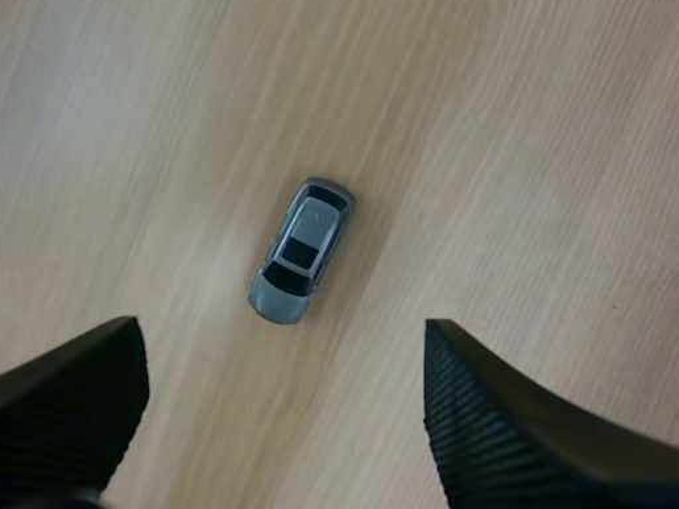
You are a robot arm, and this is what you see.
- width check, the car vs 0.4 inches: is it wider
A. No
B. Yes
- B
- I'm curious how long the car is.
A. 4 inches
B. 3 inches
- B
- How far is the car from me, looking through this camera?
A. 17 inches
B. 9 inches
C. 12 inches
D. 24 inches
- B
